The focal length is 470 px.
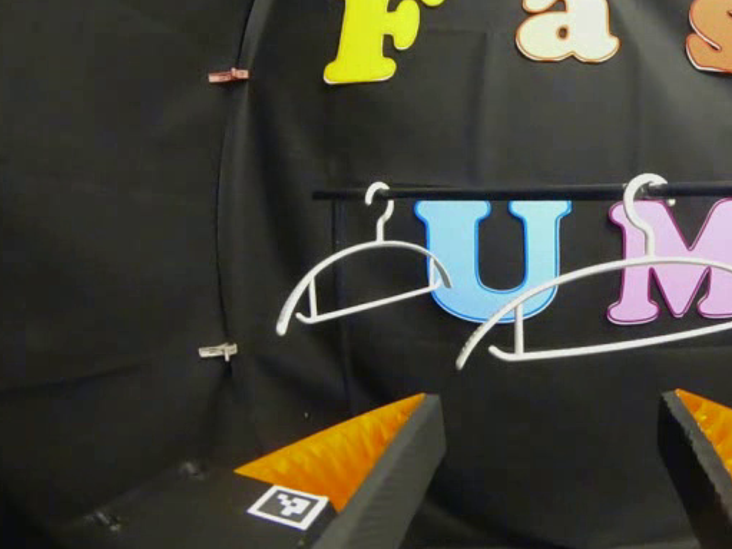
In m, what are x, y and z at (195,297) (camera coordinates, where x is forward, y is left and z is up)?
(1.105, 0.438, -0.081)

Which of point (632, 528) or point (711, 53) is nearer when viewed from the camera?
point (711, 53)

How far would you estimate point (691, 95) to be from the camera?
74.4cm

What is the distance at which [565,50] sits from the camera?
845mm

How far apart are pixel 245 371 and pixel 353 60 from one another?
3.070 feet

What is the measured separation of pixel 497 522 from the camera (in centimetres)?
106.1

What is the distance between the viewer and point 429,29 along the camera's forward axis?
95.4 cm

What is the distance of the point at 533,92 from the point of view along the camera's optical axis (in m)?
0.886

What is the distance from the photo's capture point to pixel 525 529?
1041mm

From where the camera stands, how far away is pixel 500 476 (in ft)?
3.353

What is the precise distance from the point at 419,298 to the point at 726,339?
2.316 ft

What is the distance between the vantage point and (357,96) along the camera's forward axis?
103.8 cm

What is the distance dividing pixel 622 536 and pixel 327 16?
178.9cm

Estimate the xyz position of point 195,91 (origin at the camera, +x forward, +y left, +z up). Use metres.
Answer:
(1.027, 0.473, 0.469)

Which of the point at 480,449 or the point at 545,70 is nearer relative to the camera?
the point at 545,70

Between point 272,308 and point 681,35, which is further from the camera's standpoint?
point 272,308

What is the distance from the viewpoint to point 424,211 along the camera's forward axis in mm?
985

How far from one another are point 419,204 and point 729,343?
2.597 feet

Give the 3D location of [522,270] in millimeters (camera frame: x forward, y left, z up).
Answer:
(940, -331, 7)

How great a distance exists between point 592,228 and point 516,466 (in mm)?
682

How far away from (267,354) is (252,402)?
0.166 m
